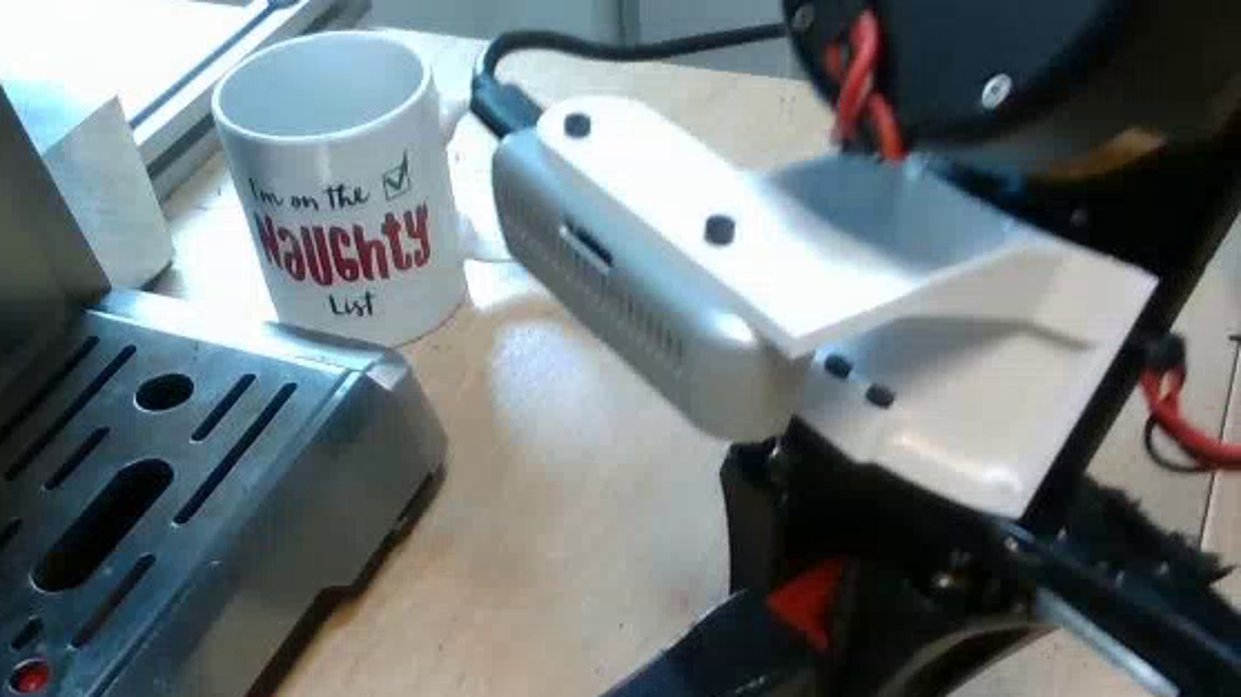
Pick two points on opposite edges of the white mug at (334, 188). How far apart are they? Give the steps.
Actual span: about 7.9 cm
Edge pixels: (237, 188), (451, 188)
Span in the image = 451 - 237 = 214 px
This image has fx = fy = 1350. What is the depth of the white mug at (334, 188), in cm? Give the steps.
Distance from the camera = focal length * actual span / span in the image = 1350 * 7.9 / 214 = 49.8 cm
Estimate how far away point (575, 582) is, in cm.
44.4
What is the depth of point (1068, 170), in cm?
21.9
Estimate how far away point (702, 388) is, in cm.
23.2
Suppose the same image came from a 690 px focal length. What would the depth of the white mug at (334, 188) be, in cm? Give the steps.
Distance from the camera = focal length * actual span / span in the image = 690 * 7.9 / 214 = 25.5 cm
